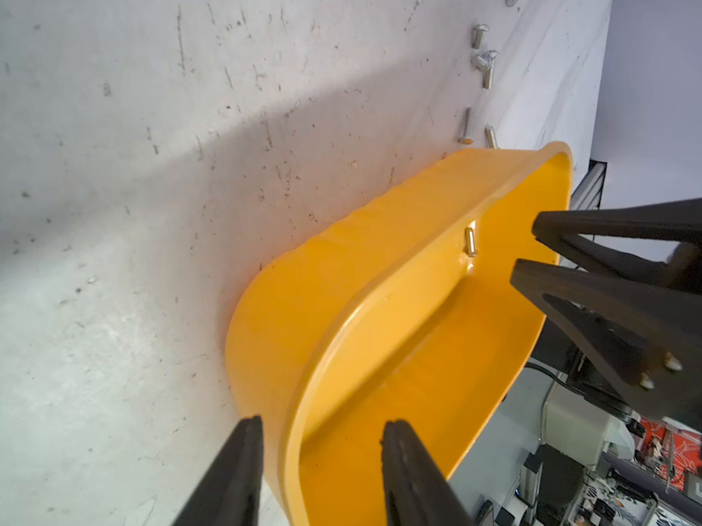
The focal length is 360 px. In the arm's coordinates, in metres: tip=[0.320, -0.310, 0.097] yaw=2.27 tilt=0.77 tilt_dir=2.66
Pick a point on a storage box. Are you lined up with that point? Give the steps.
Storage box: pixel (324, 281)
Going straight down, the gripper lands at: (295, 411)
Offset right in the picture ≈ 0.031 m
Offset up in the picture ≈ 0.025 m
Picture right, in the arm's axes = (cos(yaw), sin(yaw)) = (cos(2.27), sin(2.27)) = (-0.644, 0.765)
Picture up, in the arm's axes = (-sin(yaw), cos(yaw)) = (-0.765, -0.644)
Move = offset right * picture right + offset up * picture up = 0.031 * (-0.644, 0.765) + 0.025 * (-0.765, -0.644) = (-0.039, 0.008) m
New position = tip + move = (0.320, -0.310) + (-0.039, 0.008) = (0.281, -0.302) m
Length of the move = sqrt((-0.039)^2 + 0.008^2) = 0.040 m
Lined up (within 0.02 m)? 0.040 >= 0.02, so no
